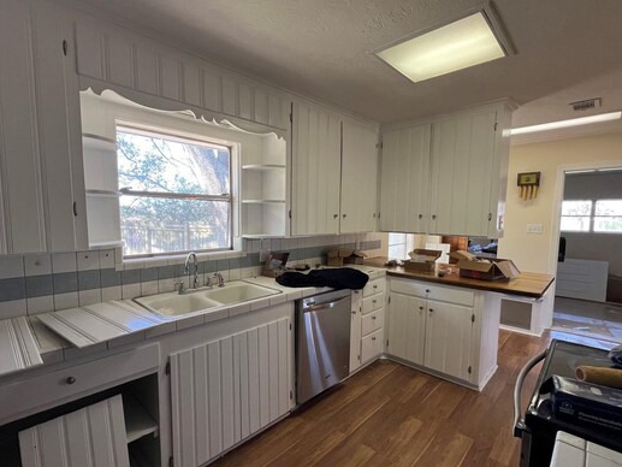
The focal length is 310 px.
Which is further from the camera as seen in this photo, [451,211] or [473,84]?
[451,211]

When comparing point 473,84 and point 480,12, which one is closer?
point 480,12

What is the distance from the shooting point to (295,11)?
1486 millimetres

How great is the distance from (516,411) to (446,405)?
1.52 meters

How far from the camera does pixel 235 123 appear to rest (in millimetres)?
2071

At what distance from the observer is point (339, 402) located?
242cm

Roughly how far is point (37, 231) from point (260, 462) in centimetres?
170

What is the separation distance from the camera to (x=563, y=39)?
5.63ft

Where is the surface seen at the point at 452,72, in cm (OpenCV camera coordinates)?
(93, -105, 214)

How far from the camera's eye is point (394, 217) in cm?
339

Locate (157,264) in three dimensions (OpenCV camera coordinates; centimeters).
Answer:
(-99, 20, 194)

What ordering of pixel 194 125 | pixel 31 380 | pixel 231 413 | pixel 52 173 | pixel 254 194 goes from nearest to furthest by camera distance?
pixel 31 380, pixel 52 173, pixel 231 413, pixel 194 125, pixel 254 194

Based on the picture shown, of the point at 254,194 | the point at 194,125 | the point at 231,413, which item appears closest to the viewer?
the point at 231,413

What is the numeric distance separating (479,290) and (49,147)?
2893 mm

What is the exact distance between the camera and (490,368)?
2.89m

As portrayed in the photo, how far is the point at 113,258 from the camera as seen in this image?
1754mm

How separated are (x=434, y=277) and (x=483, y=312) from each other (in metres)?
0.45

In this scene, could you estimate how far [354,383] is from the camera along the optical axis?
270cm

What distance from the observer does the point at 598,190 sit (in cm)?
614

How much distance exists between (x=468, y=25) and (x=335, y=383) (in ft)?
8.08

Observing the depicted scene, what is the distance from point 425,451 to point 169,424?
5.05ft

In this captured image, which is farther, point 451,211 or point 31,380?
point 451,211

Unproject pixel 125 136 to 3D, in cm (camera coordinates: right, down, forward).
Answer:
(-117, -60, 192)
